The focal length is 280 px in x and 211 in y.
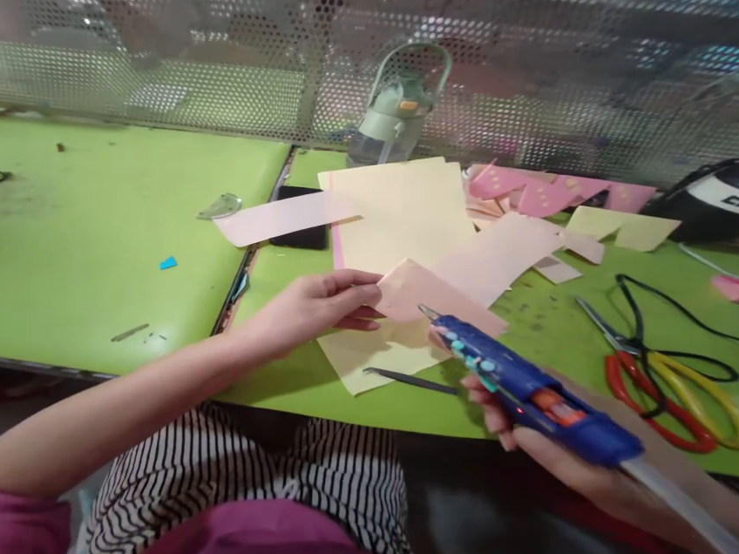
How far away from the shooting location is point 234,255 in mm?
312

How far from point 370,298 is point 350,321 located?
36mm

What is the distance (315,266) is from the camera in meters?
0.34

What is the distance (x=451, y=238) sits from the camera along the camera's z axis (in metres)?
0.44

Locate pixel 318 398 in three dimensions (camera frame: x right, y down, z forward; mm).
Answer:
(-47, 142, 253)

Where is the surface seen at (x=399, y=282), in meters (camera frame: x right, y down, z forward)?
(0.022, 0.006, 0.257)

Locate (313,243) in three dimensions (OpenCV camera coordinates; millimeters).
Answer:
(-75, -59, 364)

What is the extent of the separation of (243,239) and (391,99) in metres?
0.35

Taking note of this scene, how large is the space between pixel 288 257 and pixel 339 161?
0.32 m

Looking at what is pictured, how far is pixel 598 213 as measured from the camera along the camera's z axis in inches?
21.26

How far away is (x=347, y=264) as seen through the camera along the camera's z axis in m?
0.36

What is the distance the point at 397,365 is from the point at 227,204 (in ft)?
1.14

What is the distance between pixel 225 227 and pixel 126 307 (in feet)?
0.58

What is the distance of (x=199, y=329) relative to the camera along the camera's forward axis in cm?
24.3

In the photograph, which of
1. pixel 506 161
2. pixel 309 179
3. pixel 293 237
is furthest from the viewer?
pixel 506 161

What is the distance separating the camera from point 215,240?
0.31m

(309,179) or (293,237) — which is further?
(309,179)

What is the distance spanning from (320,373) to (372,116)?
484mm

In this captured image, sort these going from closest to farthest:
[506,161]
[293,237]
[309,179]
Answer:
[293,237] → [309,179] → [506,161]

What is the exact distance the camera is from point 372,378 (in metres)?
0.28

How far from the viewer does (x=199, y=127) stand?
45.9cm
